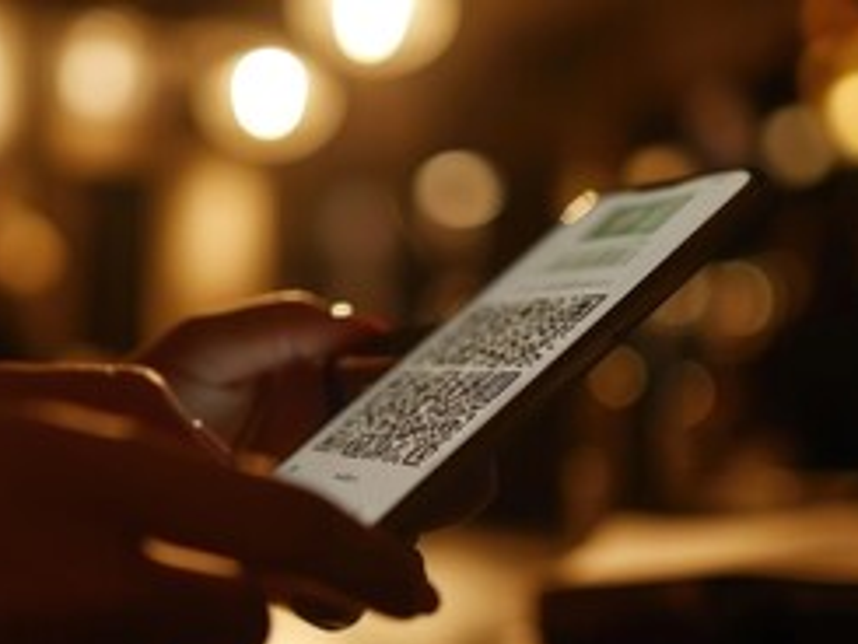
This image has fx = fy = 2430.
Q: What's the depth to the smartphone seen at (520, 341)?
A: About 24.3 inches
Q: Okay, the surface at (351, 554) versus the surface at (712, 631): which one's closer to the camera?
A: The surface at (351, 554)
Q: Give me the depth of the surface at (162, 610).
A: About 19.1 inches
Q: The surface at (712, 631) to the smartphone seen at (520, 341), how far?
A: About 9.9 inches
